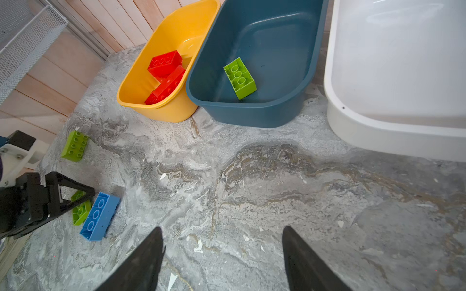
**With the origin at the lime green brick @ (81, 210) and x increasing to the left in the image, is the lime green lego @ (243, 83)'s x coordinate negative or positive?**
negative

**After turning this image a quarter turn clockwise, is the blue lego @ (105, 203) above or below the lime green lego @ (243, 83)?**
above

